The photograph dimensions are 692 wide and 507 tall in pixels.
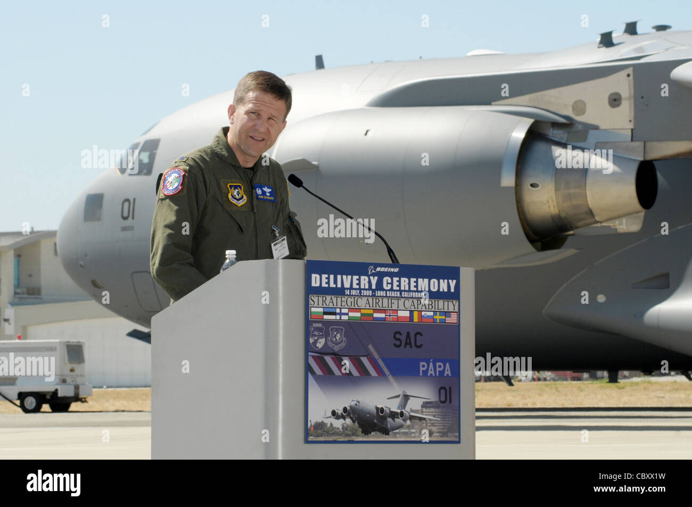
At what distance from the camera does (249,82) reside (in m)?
4.89

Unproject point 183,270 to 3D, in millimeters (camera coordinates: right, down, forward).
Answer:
(-729, 77, 4582)

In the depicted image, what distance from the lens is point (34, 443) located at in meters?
11.0

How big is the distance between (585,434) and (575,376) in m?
62.3

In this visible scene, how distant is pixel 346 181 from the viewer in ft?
44.9

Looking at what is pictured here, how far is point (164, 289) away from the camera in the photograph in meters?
4.73

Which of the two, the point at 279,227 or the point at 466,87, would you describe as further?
the point at 466,87

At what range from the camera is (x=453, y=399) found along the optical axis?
4113 mm

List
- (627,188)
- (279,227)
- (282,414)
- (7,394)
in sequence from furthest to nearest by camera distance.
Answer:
(7,394), (627,188), (279,227), (282,414)

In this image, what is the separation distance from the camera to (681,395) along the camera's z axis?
30844 mm

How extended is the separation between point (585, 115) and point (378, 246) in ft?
10.6

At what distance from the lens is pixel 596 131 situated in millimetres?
13320

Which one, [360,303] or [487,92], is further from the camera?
[487,92]

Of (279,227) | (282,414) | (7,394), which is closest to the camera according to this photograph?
(282,414)

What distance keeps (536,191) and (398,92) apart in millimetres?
2680

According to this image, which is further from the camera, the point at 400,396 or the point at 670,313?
the point at 670,313

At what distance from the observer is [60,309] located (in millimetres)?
60656

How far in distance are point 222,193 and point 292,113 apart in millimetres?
11363

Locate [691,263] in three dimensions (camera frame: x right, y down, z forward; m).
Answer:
(4.52, 0.13, 13.32)

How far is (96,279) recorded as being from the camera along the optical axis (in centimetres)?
1808

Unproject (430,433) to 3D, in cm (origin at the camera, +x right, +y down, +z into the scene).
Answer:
(34, 72, 404)

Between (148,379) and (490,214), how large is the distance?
4990cm

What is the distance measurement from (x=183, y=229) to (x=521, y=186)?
893 centimetres
